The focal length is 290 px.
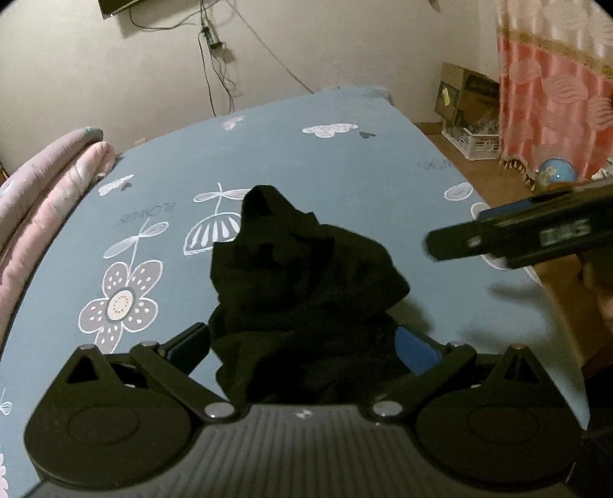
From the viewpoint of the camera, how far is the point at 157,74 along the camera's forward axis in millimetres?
1093

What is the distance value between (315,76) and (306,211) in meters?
1.166

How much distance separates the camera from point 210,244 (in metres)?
0.433

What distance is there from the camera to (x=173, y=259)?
0.425 metres

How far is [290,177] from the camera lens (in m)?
0.529

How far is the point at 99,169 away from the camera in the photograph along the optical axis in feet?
2.454

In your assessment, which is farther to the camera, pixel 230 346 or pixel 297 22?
pixel 297 22

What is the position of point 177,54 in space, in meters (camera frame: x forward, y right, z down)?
(1.039, -0.619, -1.023)

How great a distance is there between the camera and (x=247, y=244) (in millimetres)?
288

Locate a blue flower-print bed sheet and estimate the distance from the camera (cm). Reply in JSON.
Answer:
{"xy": [345, 184], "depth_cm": 48.9}

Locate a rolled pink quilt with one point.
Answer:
(46, 184)

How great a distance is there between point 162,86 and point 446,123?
1616 millimetres

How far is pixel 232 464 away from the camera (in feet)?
0.151

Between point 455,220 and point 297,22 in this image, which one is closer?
point 455,220

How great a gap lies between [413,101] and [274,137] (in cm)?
116.1

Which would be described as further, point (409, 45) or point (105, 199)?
point (409, 45)

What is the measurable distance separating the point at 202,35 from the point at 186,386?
1.521 metres

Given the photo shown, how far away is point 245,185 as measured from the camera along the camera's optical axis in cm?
53.1

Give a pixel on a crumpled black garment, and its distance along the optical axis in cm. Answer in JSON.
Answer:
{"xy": [307, 276], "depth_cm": 26.8}

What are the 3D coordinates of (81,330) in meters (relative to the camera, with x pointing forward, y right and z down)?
(0.352, -0.358, 0.112)
